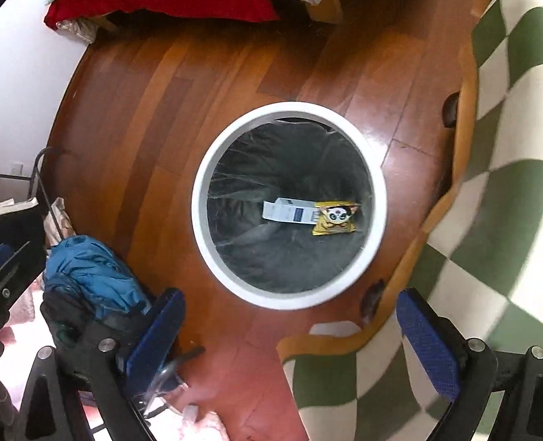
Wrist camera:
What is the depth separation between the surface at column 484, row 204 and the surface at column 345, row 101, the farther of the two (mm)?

By about 397 mm.

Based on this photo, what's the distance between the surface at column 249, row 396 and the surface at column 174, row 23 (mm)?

About 1357 mm apart.

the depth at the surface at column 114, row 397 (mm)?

Close to 49 mm.

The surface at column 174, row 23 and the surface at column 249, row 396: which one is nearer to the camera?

Going with the surface at column 249, row 396.

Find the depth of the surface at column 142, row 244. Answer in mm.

The camera is 761 mm from the surface at column 142, row 244.

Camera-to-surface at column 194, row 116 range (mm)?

Estimated at 691 mm.

